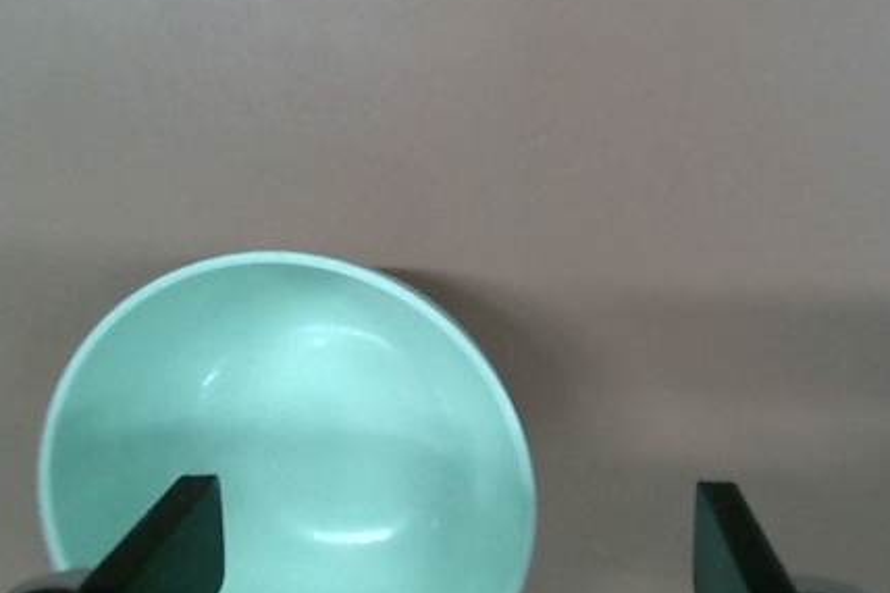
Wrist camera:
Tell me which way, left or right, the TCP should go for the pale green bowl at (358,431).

left

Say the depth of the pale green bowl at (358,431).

26.4 cm

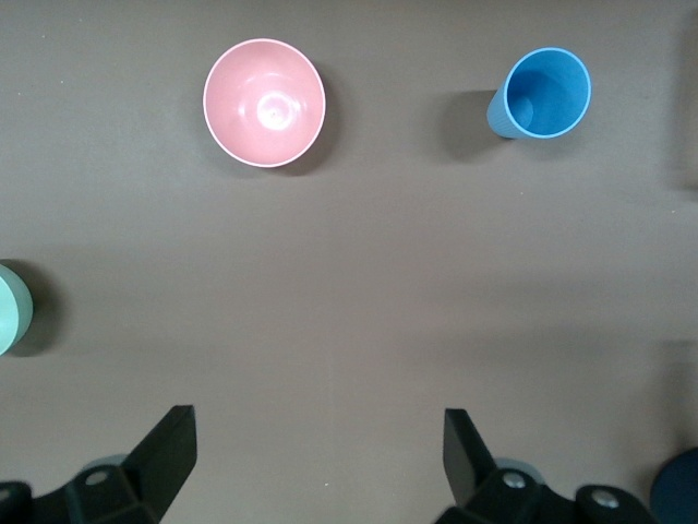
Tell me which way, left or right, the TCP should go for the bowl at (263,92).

left

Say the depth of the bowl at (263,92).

49.6 cm

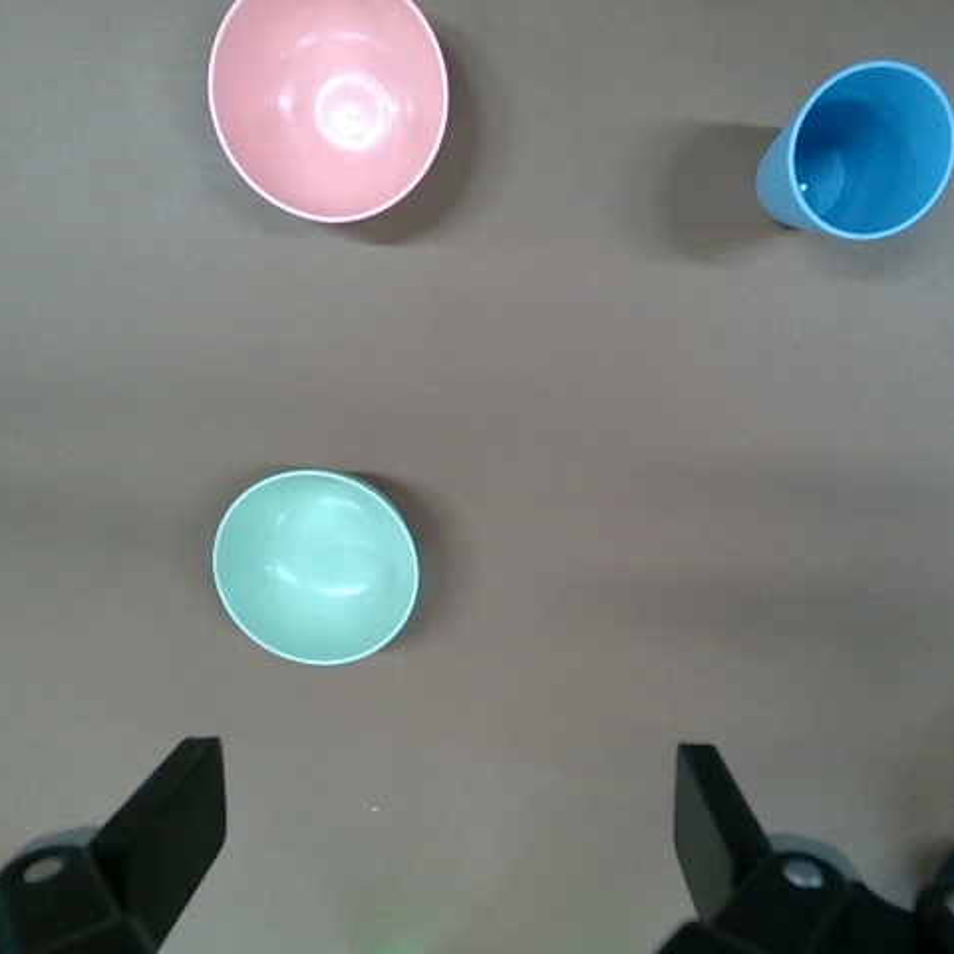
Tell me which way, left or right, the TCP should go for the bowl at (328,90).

left

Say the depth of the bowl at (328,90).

46.3 cm

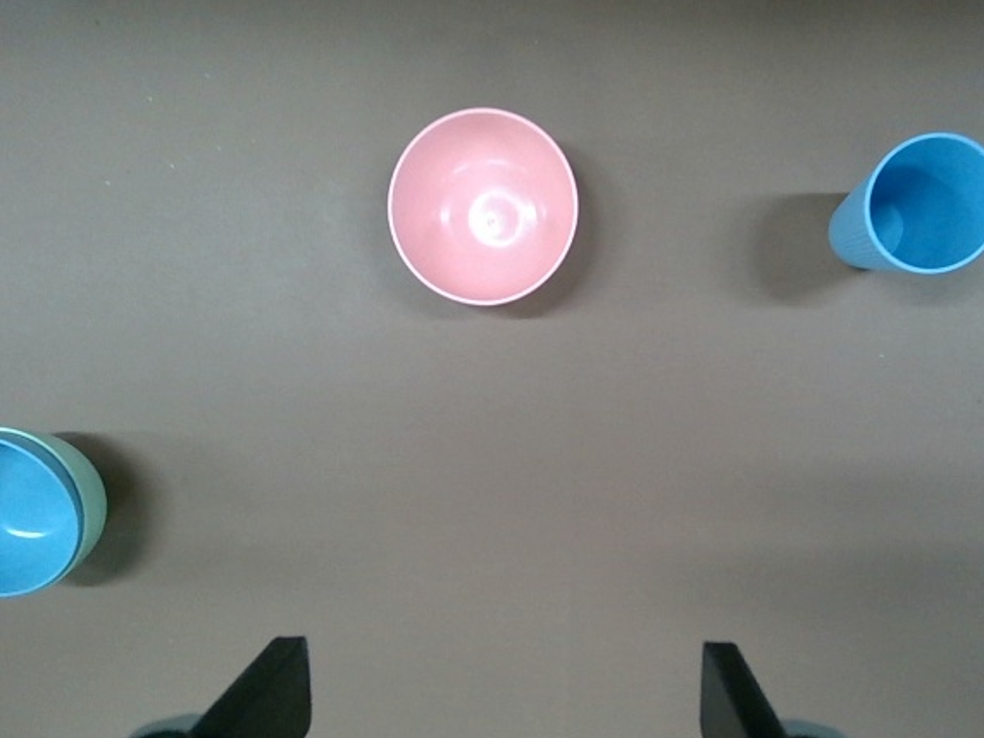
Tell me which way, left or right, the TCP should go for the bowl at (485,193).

left

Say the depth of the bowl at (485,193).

50.7 cm

